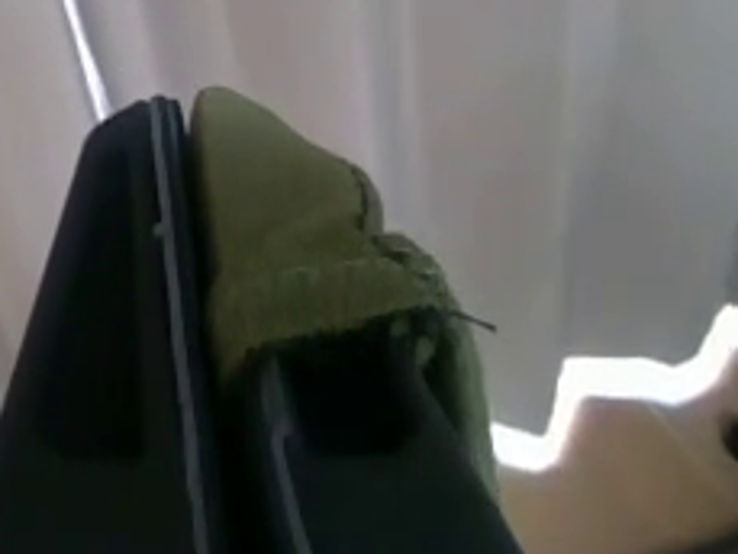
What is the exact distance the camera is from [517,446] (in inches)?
50.30

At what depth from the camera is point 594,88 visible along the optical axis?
0.97 m

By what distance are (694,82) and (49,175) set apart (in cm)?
58.1

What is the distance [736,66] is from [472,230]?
0.27 meters

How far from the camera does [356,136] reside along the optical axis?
2.793 ft

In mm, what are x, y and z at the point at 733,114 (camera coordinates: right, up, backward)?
(321, 153, -1057)

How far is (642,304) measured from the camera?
1217mm

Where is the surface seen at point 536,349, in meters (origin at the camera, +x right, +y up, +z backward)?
(0.162, -0.071, -1.167)

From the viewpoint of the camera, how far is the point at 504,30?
870 mm

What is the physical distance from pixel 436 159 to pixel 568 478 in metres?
0.48

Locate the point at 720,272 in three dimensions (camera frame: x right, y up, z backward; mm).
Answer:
(354, 10, -1229)

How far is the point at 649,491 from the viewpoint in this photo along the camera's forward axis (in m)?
1.26

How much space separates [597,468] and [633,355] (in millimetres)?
131

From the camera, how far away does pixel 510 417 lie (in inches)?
49.25

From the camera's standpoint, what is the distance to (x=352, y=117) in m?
0.83

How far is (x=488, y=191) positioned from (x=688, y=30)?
8.32 inches

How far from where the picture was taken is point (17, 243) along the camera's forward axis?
0.81 m
